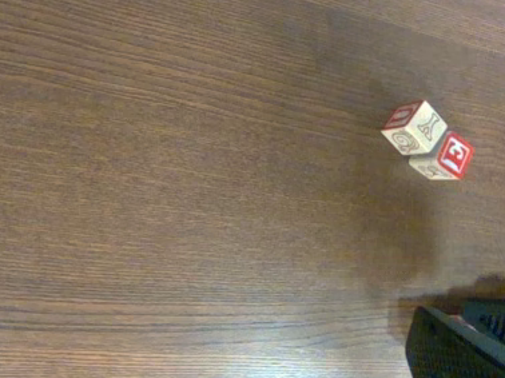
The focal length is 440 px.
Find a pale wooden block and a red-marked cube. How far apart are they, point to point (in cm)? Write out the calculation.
Pale wooden block: pixel (416, 126), depth: about 33.6 cm
Red-marked cube: pixel (442, 166), depth: about 34.5 cm
Gap in the image plane: about 4.0 cm
Depth gap = 34.5 - 33.6 = 0.9 cm
Distance = sqrt(gap in the image plane^2 + depth gap^2) = sqrt(4.0^2 + 0.9^2) = 4.1 cm
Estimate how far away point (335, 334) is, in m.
0.350
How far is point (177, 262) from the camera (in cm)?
31.2
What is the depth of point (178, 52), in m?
0.313
